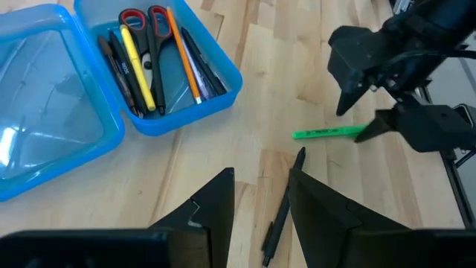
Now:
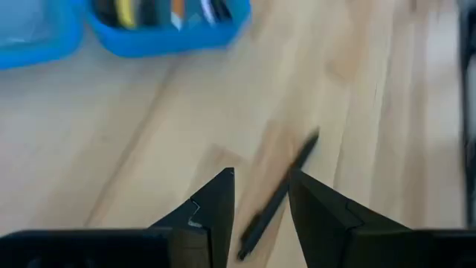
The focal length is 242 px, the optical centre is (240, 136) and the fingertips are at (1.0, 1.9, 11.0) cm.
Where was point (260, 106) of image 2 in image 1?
[252, 141]
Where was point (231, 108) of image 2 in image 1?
[230, 147]
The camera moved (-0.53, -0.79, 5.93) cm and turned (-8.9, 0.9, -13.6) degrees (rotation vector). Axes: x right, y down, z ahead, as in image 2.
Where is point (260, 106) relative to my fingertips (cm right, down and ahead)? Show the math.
Same point in image 1: (252, 141)
Lens distortion: small
With the camera's turn undone = (252, 141) rotated by (8.9, -0.9, 13.6) degrees = (251, 106)
Parallax in x = 251 − 260 = -9 px, too small to triangulate
Depth ≈ 25.1 cm
Right of the camera = (x − centre x) × depth / focal length = (260 − 240) × 25.1 / 242 = 2.1 cm
Down from the camera = (y − centre y) × depth / focal length = (106 − 136) × 25.1 / 242 = -3.1 cm
From the fingertips = (right, down, depth) − fingertips = (2.1, -3.1, 25.1) − (1.0, 1.9, 11.0) = (1.1, -5.0, 14.1) cm
If I closed now, would that point be between the fingertips? no
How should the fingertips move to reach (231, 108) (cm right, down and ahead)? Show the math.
Same point in image 1: (230, 147)
Lens distortion: small
With the camera's turn undone = (230, 147) rotated by (8.9, -0.9, 13.6) degrees = (228, 106)
Parallax in x = 228 − 231 = -3 px, too small to triangulate
Depth ≈ 23.8 cm
Right of the camera = (x − centre x) × depth / focal length = (231 − 240) × 23.8 / 242 = -0.9 cm
Down from the camera = (y − centre y) × depth / focal length = (108 − 136) × 23.8 / 242 = -2.8 cm
From the fingertips = (right, down, depth) − fingertips = (-0.9, -2.8, 23.8) − (1.0, 1.9, 11.0) = (-1.9, -4.7, 12.8) cm
If I closed now, would that point be between the fingertips? no
